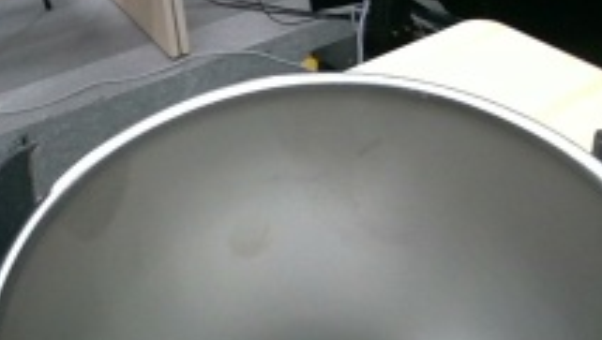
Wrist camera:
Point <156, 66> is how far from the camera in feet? 5.6
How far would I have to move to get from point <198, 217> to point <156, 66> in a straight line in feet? 5.5
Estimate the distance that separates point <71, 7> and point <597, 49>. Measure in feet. 5.3
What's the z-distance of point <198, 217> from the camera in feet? 0.3
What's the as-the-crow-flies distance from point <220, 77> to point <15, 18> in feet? 2.7
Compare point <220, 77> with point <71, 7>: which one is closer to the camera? point <220, 77>
